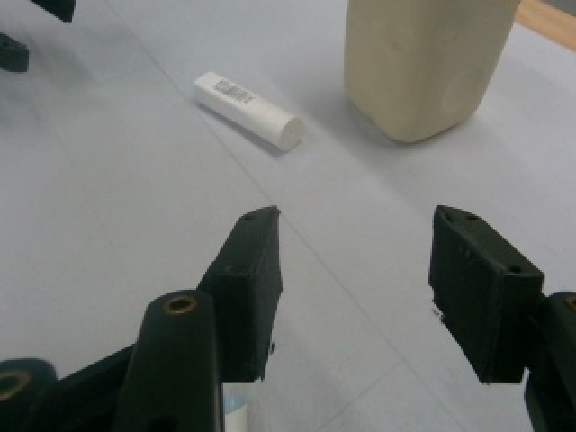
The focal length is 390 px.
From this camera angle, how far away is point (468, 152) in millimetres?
258

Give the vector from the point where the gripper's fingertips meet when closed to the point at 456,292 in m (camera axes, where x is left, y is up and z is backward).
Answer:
(-0.019, -0.011, 0.026)

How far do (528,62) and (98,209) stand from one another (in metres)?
0.35

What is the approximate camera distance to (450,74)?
8.47 inches

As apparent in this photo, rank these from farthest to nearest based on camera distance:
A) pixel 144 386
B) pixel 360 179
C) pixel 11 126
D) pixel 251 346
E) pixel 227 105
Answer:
pixel 11 126 → pixel 227 105 → pixel 360 179 → pixel 251 346 → pixel 144 386

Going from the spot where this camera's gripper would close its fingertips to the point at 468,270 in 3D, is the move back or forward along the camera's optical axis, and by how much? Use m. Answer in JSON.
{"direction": "back", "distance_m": 0.032}

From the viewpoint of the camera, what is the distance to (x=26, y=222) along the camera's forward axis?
249mm

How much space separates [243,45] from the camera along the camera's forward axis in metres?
0.35

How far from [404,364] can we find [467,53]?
0.17 metres

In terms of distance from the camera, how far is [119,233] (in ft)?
0.79

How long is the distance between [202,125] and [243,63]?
0.259ft

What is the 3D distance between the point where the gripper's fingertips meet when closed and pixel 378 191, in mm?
140

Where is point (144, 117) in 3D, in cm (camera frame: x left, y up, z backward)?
(10.5, 7.3, -29.9)

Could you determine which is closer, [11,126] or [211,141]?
[211,141]

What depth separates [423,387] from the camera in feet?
0.58

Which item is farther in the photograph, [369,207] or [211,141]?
[211,141]

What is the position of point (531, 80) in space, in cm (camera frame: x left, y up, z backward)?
(-19.7, 11.0, -29.9)

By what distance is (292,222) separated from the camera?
0.770ft

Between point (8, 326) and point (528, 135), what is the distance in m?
0.34

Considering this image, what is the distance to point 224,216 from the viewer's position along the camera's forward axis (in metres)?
0.24

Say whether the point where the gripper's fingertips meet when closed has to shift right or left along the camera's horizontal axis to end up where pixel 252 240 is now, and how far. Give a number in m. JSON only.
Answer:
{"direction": "left", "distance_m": 0.026}

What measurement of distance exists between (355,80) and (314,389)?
0.643 feet

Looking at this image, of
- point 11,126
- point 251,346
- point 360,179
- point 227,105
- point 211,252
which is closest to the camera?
point 251,346

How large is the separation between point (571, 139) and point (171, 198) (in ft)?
0.91

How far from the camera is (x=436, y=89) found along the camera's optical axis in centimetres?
22.1

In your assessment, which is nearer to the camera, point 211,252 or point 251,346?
point 251,346

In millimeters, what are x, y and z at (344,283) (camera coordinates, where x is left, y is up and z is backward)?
(-31, -36, -209)
